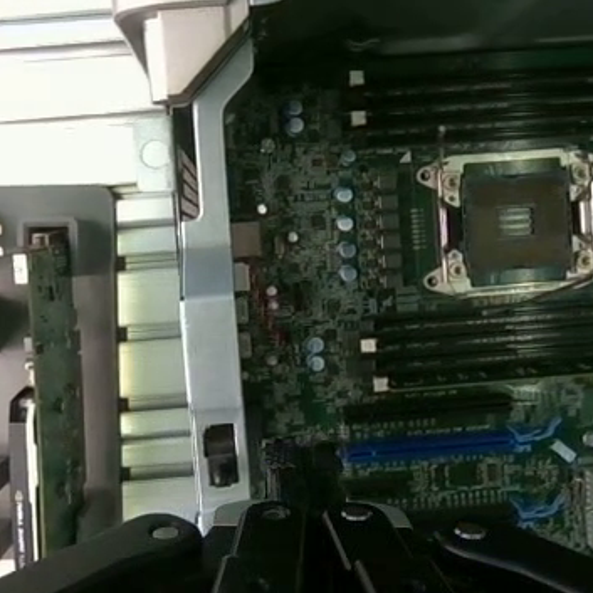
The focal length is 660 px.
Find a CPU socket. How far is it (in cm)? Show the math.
Pixel: (513, 210)
Opposite edges: (438, 227), (588, 218)
Span in the image = √((588 − 438)² + (227 − 218)²) = 150 px
Real span ≈ 8.0 cm
Depth = focal length × real span / span in the image = 660 × 8.0 / 150 = 35.2 cm
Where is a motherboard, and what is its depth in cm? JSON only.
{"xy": [506, 261], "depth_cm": 35.1}
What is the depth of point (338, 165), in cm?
34.9
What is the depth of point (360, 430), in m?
0.354
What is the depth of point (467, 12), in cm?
29.3
